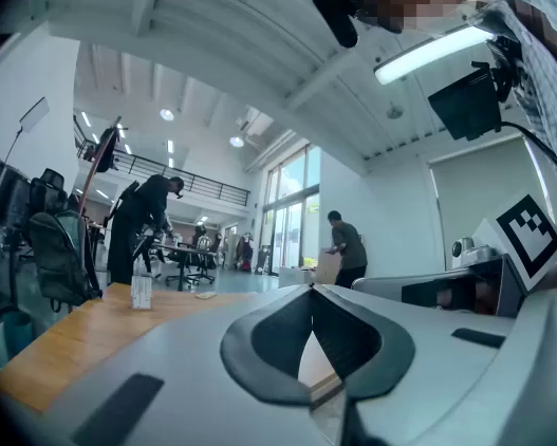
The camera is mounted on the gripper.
Compute the depth of point column 276, row 216 in camera coordinates. 5.28 metres
the depth at point column 438, row 136? 1.52 metres
Who is nearer to the camera, point column 424, row 181 or point column 283, row 64? point column 283, row 64
Along the camera's optical axis, how much farther is point column 344, row 147 than point column 255, row 79? 0.88 metres
